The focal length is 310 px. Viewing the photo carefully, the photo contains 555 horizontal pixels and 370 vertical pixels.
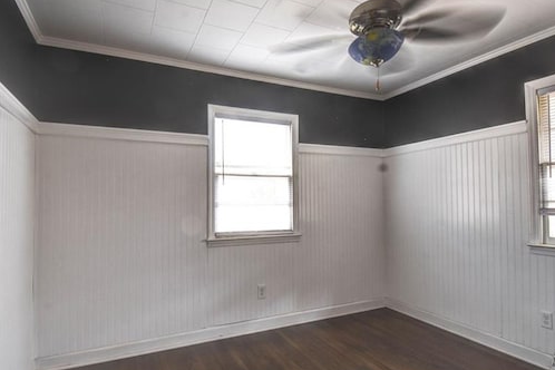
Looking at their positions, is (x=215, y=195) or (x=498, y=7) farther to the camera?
(x=215, y=195)

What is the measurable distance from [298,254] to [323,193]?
2.59 ft

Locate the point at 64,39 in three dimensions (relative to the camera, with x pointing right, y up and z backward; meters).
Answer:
(-1.78, 1.21, -2.51)

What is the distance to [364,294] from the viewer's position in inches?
151

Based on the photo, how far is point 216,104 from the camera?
123 inches

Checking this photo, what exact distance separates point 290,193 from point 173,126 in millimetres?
1436

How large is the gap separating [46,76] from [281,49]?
78.6 inches

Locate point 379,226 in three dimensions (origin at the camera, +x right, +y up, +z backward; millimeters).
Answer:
(1319, -547, -4008)

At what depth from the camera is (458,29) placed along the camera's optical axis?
8.26 ft

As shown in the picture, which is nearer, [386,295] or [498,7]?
[498,7]

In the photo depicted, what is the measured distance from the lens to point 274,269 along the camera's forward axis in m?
3.31

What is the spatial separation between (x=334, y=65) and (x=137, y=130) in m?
2.02

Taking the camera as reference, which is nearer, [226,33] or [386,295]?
[226,33]

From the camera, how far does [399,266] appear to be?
12.6ft

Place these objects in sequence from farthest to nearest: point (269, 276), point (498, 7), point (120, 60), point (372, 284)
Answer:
1. point (372, 284)
2. point (269, 276)
3. point (120, 60)
4. point (498, 7)

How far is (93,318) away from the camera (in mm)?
2498

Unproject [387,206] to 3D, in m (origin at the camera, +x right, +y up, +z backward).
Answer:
(1.43, -0.29, -4.03)

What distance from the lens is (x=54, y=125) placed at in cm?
244

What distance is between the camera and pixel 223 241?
304 cm

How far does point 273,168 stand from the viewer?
3.40 metres

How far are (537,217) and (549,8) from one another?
1.58 m

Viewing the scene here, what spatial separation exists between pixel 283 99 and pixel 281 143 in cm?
50

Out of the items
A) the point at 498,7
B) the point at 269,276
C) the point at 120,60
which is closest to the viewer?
the point at 498,7
